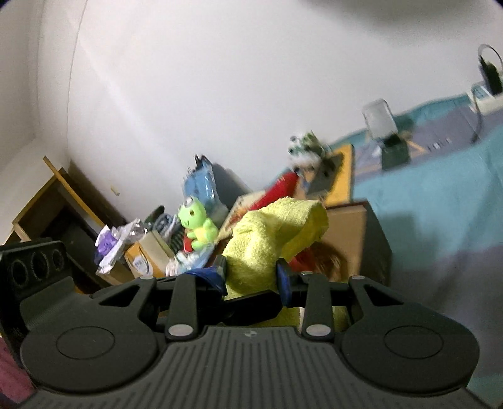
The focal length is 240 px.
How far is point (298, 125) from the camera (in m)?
0.665
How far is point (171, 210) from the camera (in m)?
1.332
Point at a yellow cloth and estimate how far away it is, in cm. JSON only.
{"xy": [282, 229], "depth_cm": 14.9}
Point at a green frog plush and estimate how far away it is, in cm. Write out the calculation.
Position in the image: (200, 226)
Edges: (184, 202), (208, 244)
Apparent size = sqrt((208 - 184)**2 + (244 - 202)**2) = 48 px
Actual size ~ 16.8 cm
Distance = focal length * actual size / apparent size = 240 * 16.8 / 48 = 84.0 cm
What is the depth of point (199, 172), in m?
0.896
